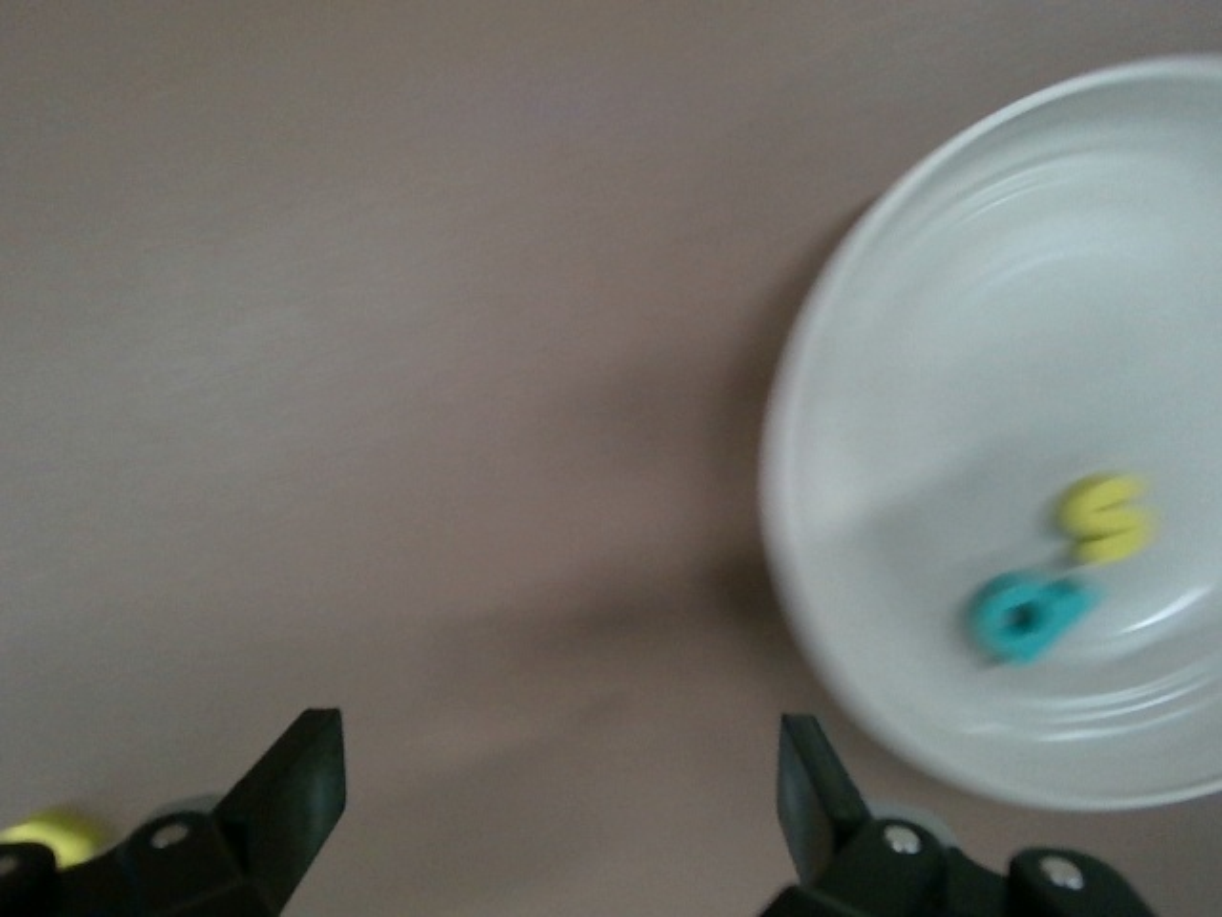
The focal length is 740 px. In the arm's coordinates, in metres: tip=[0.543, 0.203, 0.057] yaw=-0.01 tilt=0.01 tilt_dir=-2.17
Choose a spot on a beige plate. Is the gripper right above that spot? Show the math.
Beige plate: pixel (955, 323)
Going straight down, the gripper lands at: (579, 630)
Error right in the picture ≈ 0.107 m
Error up in the picture ≈ 0.091 m
Picture right, in the arm's axes = (cos(yaw), sin(yaw)) = (cos(-0.01), sin(-0.01)) = (1.000, -0.010)
Picture up, in the arm's axes = (-sin(yaw), cos(yaw)) = (0.010, 1.000)
Move = error right × picture right + error up × picture up = 0.107 × (1.000, -0.010) + 0.091 × (0.010, 1.000) = (0.108, 0.090) m
Goal = tip + move = (0.543, 0.203) + (0.108, 0.090) = (0.651, 0.293) m
Distance to move = √(0.108² + 0.090²) = 0.141 m
Lined up (within 0.02 m)? 0.141 ≥ 0.02, so no
